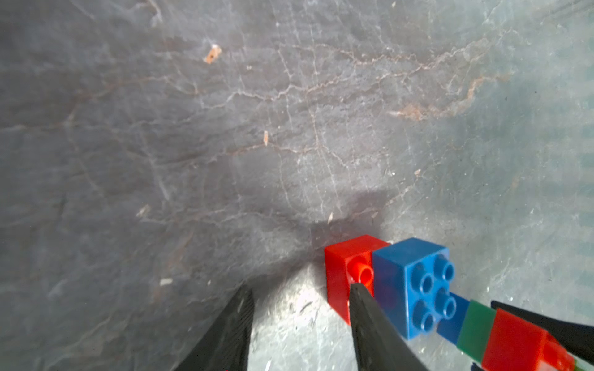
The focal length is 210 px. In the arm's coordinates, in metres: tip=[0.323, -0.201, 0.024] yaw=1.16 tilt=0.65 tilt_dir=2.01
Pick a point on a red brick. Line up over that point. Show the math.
Red brick: at (337, 273)
Spot straight below the gripper: (287, 286)
Error right in the picture ≈ 0.023 m
Error up in the picture ≈ 0.006 m
Picture right, in the arm's axes = (cos(yaw), sin(yaw)) = (cos(1.16), sin(1.16)) = (0.399, 0.917)
Picture up, in the arm's axes = (-sin(yaw), cos(yaw)) = (-0.917, 0.399)
Move = error right × picture right + error up × picture up = 0.023 × (0.399, 0.917) + 0.006 × (-0.917, 0.399) = (0.004, 0.023) m
Target = tip + move = (0.323, -0.201) + (0.004, 0.023) = (0.327, -0.178) m
Length of the move = √(0.004² + 0.023²) = 0.023 m
Lined up before moving (within 0.02 m)? 0.023 ≥ 0.02, so no
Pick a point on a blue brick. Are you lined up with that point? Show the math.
Blue brick: at (415, 282)
Spot straight below the gripper: (287, 286)
Error right in the picture ≈ 0.044 m
Error up in the picture ≈ 0.008 m
Picture right, in the arm's axes = (cos(yaw), sin(yaw)) = (cos(1.16), sin(1.16)) = (0.399, 0.917)
Picture up, in the arm's axes = (-sin(yaw), cos(yaw)) = (-0.917, 0.399)
Move = error right × picture right + error up × picture up = 0.044 × (0.399, 0.917) + 0.008 × (-0.917, 0.399) = (0.010, 0.044) m
Target = tip + move = (0.323, -0.201) + (0.010, 0.044) = (0.333, -0.157) m
Length of the move = √(0.010² + 0.044²) = 0.045 m
Lined up (within 0.02 m)? 0.045 ≥ 0.02, so no
